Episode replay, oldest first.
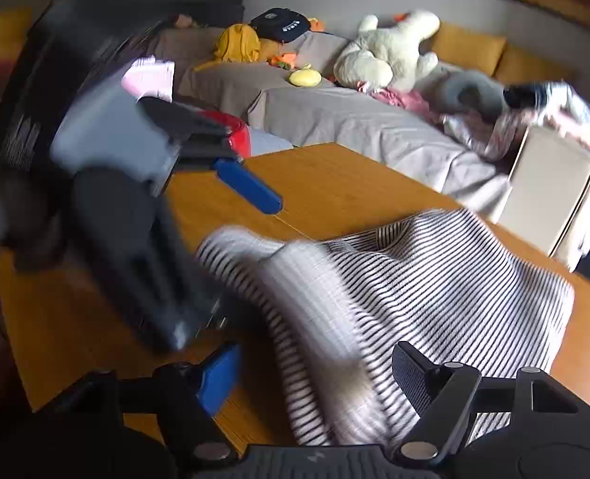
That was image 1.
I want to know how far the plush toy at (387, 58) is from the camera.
1.519 m.

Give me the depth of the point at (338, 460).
0.051 m.

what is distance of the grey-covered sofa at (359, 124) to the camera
1.212 m.

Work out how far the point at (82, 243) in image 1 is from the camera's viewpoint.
0.124 m.

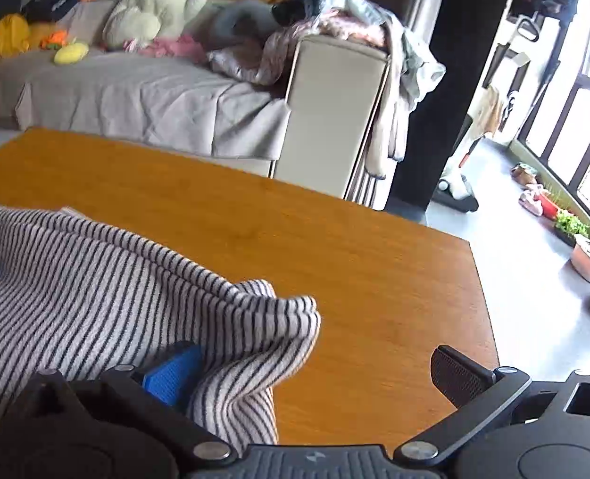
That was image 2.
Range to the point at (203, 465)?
0.052 m.

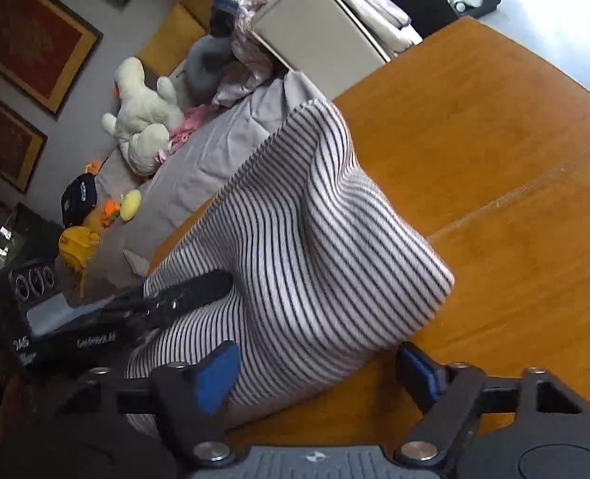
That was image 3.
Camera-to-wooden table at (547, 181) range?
0.145 m.

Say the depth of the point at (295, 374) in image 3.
0.157 m.

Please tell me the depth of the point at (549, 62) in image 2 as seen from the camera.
2.676 m.

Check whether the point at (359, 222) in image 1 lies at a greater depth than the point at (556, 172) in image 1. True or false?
False.

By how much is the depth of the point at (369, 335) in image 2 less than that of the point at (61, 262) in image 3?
1.828 m.

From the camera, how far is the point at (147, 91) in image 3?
1.512 m.

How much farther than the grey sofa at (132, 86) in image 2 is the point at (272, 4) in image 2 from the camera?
0.288 m.

